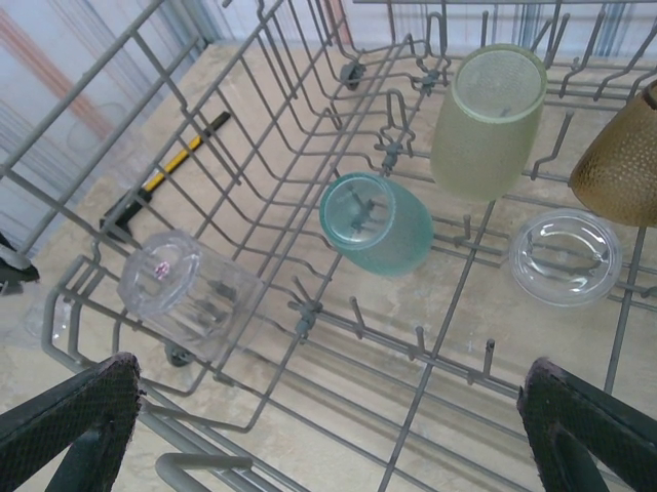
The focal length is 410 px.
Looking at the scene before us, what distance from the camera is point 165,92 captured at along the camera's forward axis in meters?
0.730

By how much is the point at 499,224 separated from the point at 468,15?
0.296 meters

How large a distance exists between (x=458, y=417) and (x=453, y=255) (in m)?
0.139

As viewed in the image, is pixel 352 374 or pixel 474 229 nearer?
pixel 352 374

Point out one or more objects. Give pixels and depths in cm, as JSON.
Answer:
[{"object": "teal cup", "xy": [375, 224], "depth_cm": 27.0}, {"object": "yellow-green cup", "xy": [488, 123], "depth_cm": 27.4}, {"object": "amber cup", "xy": [621, 169], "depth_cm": 26.7}]

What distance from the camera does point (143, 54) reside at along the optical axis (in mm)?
673

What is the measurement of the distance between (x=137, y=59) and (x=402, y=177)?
515 millimetres

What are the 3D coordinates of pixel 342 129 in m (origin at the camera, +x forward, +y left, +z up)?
(0.460, -0.018, 0.130)

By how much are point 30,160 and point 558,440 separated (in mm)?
705

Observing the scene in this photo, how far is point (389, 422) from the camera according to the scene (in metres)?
0.312

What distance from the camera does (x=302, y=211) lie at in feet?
1.484

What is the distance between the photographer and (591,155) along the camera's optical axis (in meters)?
0.288

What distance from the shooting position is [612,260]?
0.710 feet

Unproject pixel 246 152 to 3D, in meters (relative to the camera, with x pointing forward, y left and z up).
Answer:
(0.534, 0.105, 0.121)

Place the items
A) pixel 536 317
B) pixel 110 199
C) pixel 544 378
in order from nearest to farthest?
pixel 544 378 < pixel 536 317 < pixel 110 199

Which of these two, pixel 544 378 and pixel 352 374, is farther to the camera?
pixel 352 374

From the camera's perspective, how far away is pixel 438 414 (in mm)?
310

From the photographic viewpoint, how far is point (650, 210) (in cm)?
27.2
